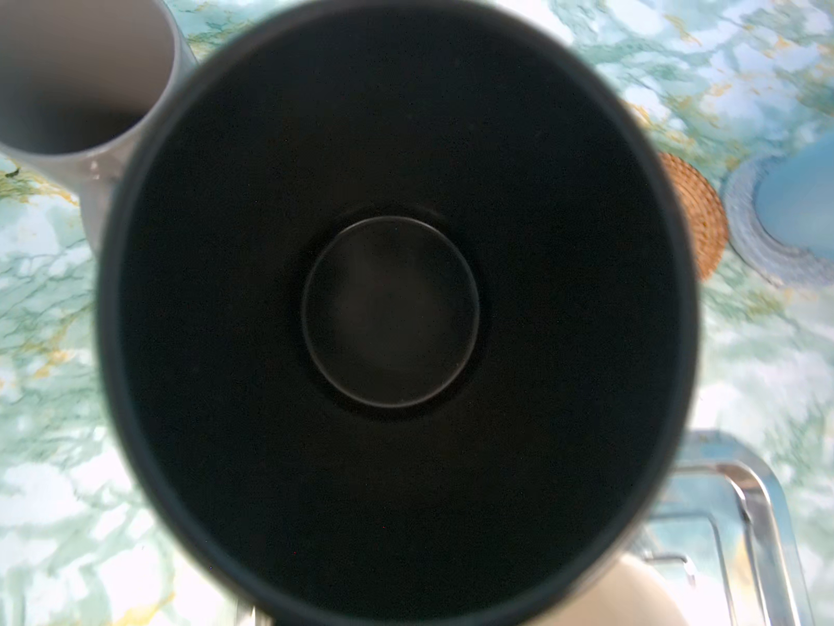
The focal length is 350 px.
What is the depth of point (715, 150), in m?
0.292
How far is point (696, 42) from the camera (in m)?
0.312
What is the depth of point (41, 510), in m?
0.209
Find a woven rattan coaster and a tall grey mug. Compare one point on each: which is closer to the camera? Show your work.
Woven rattan coaster: at (697, 196), depth ~ 27.6 cm
Tall grey mug: at (65, 72), depth ~ 15.8 cm
Compare the depths: 15.8 < 27.6
Closer to the camera: tall grey mug
